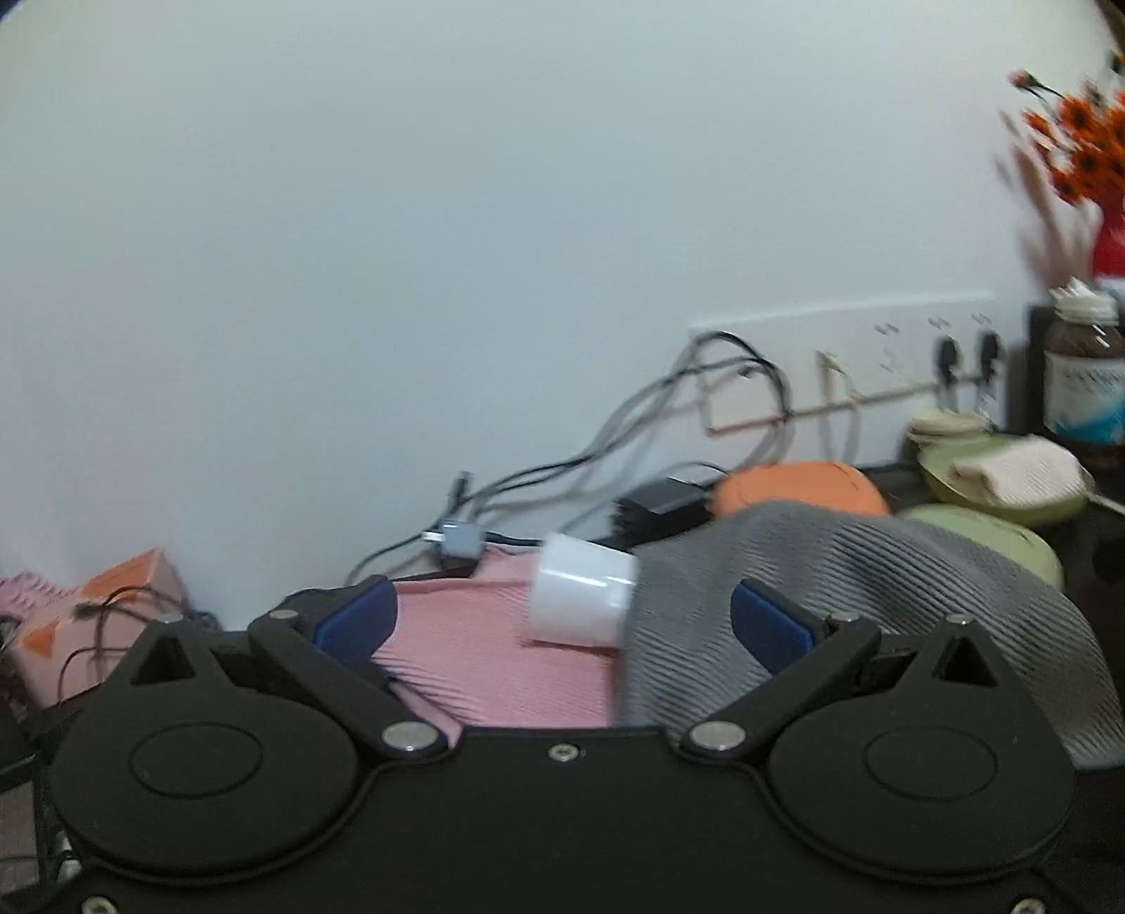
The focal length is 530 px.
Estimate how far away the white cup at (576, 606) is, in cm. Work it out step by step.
Actual span ≈ 5.5 cm
Edges: (567, 646), (592, 542)
Span in the image = √((592 - 567)² + (646 - 542)²) = 107 px
Distance = focal length × actual span / span in the image = 530 × 5.5 / 107 = 27.2 cm
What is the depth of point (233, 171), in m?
0.344
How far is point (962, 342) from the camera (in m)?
0.449
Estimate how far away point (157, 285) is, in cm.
35.7
